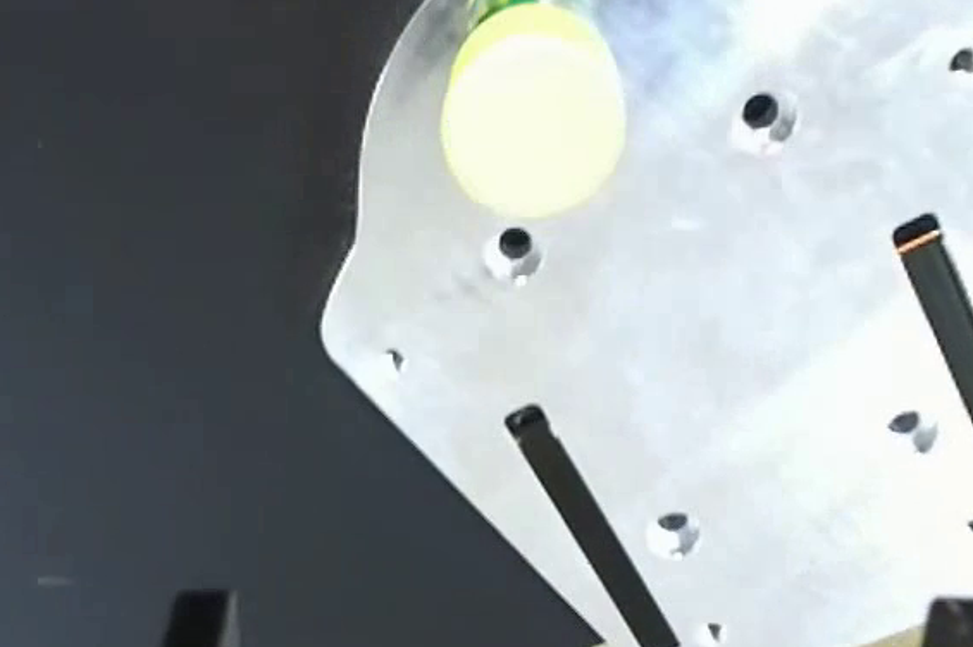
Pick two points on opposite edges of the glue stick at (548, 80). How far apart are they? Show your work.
Actual span ~ 2.8 cm
Edges: (446, 80), (620, 80)
Span in the image = 620 - 446 = 174 px
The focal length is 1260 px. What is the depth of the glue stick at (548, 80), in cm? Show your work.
Distance from the camera = focal length * actual span / span in the image = 1260 * 2.8 / 174 = 20.3 cm
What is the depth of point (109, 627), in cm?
44.5
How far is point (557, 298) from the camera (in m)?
0.347
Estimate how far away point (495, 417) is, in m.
0.368
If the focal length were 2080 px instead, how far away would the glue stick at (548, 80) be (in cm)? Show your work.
Distance from the camera = focal length * actual span / span in the image = 2080 * 2.8 / 174 = 33.5 cm
